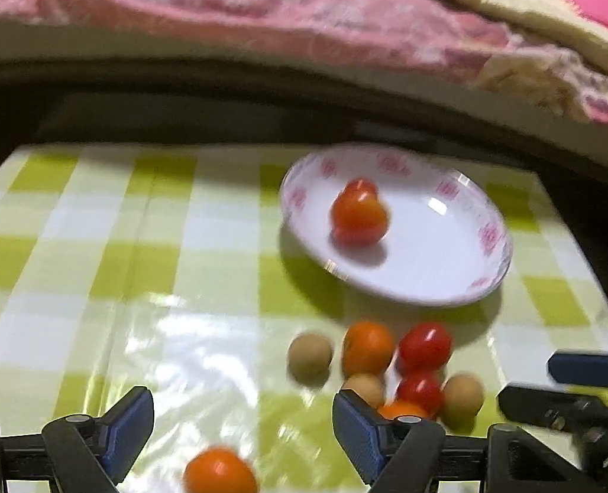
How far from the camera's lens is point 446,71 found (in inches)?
13.72

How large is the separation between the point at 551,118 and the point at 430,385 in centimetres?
31.2

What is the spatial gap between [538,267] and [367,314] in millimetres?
187

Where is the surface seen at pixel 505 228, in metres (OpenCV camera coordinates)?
(0.162, -0.018, 0.330)

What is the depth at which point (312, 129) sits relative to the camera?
39.7 cm

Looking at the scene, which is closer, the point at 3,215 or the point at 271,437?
the point at 271,437

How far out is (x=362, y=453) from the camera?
103 mm

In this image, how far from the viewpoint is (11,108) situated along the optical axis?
0.36 meters

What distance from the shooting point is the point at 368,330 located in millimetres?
244

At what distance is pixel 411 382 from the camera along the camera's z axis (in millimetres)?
231

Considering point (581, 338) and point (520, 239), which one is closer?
point (581, 338)

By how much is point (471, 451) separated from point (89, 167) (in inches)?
14.67

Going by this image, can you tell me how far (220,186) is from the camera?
14.38 inches

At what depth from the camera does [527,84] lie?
1.174 feet

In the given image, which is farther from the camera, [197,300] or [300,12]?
[300,12]

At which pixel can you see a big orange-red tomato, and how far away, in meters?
[358,216], 0.315 meters

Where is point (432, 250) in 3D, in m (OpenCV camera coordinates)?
(0.101, 0.002, 0.340)

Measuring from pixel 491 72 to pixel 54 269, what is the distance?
387 millimetres
